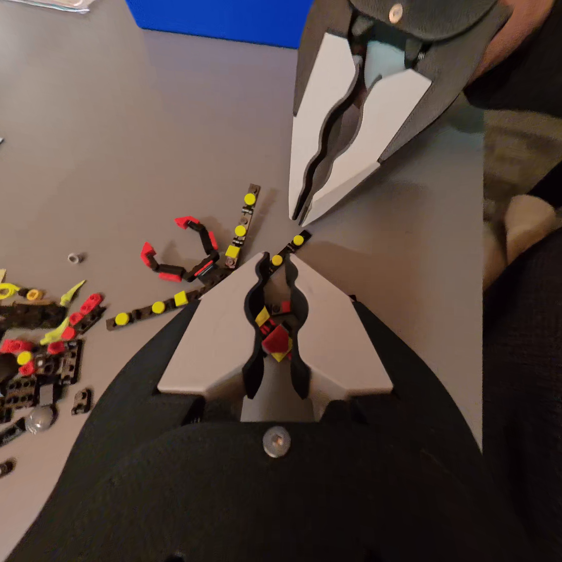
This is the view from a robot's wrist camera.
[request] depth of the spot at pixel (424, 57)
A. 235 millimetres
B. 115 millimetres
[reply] B.
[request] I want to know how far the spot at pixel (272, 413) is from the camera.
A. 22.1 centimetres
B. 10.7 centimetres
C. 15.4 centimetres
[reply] C.
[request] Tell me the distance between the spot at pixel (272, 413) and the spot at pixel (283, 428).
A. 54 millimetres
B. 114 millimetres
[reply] B.
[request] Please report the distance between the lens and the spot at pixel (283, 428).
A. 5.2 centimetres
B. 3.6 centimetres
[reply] A.
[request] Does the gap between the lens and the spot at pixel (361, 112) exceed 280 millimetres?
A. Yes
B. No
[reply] B.
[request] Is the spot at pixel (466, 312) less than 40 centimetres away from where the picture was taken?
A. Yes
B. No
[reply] A.
